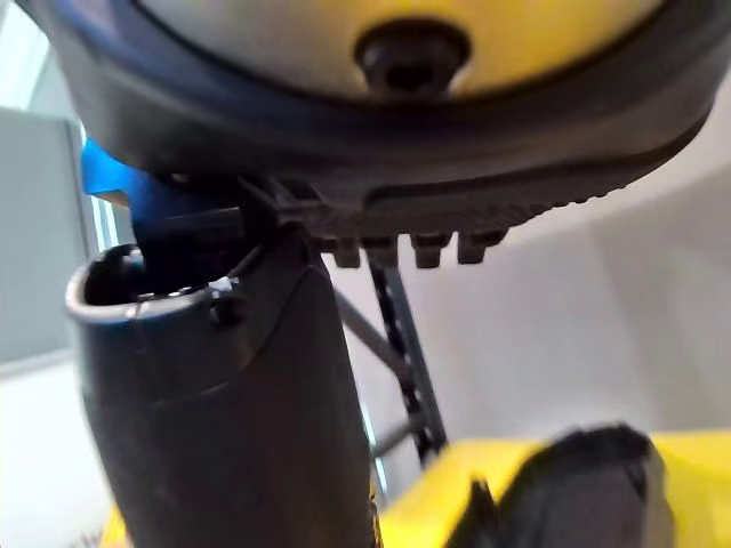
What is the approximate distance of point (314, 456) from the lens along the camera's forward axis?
0.064m

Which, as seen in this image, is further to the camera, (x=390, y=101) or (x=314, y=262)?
(x=314, y=262)

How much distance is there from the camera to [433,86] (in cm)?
4.7

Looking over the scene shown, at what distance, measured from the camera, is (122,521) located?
0.214 feet

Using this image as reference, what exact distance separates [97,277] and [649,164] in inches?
3.96

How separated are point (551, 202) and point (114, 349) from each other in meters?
0.082

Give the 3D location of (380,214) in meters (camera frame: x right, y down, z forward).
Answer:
(0.002, -0.014, 0.073)

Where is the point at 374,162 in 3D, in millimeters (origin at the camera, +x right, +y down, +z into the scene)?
(0, -18, 54)

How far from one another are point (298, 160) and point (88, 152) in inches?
1.83

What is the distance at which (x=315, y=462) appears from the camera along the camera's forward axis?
6.4 centimetres

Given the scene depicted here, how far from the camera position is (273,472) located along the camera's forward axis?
0.058 meters

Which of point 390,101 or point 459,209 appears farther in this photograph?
point 459,209

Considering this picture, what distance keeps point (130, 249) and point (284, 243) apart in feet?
0.095

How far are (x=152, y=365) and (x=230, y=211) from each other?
2.6 centimetres

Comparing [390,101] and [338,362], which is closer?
[390,101]

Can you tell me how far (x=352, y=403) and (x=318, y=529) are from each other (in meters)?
0.024

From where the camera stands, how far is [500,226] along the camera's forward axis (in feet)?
0.273

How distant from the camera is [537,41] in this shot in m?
0.043

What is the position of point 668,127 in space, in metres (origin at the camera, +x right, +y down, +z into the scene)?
(0.048, -0.024, 0.055)

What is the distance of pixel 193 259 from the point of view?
6.1 centimetres

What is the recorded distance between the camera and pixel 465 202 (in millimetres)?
69
